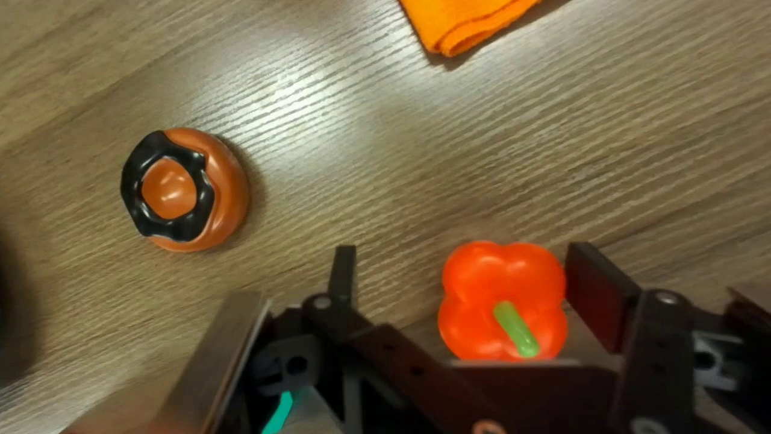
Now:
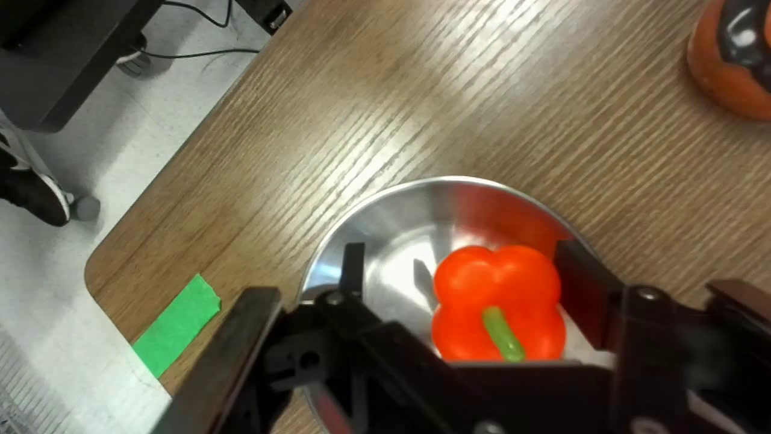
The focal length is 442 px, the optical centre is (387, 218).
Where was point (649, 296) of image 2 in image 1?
on the gripper
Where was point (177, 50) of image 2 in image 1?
out of view
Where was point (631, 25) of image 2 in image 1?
[129, 119]
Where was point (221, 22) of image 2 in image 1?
out of view
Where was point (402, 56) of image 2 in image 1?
out of view
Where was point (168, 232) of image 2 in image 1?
out of view
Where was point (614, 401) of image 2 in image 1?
on the gripper
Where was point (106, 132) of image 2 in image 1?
out of view
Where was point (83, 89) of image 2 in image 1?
out of view
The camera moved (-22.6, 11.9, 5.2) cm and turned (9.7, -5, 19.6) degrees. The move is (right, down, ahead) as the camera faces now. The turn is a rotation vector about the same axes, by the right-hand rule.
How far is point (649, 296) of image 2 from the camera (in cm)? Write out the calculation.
Same point in image 1: it moves with the camera, so can't triangulate
Depth by eye ≈ 12.3 cm
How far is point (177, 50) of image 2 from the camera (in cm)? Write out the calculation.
Same point in image 1: out of view, so can't triangulate
Depth by eye ≈ 107.6 cm
